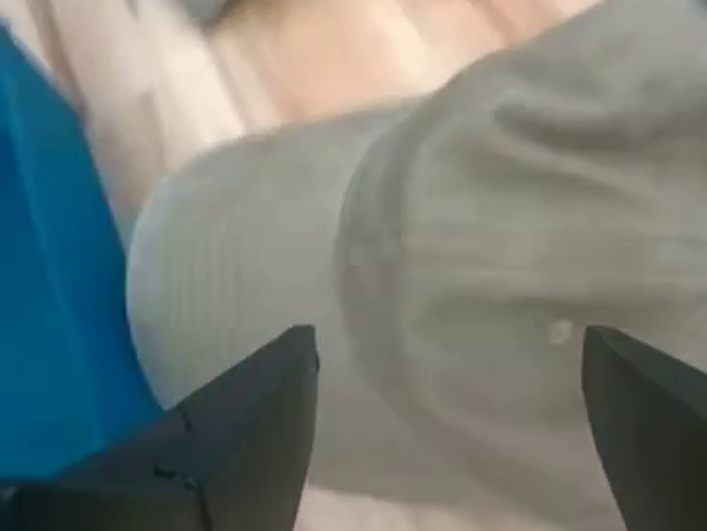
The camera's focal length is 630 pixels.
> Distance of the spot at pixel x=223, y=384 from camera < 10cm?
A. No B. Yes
B
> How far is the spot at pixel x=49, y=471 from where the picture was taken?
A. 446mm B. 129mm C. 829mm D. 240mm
D
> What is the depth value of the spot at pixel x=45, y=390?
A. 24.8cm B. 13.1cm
A
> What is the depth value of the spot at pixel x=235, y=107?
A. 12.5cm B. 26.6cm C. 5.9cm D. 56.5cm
B
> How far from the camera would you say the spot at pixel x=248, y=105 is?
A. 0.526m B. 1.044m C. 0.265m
C
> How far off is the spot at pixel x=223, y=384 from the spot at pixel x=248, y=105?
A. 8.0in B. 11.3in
A
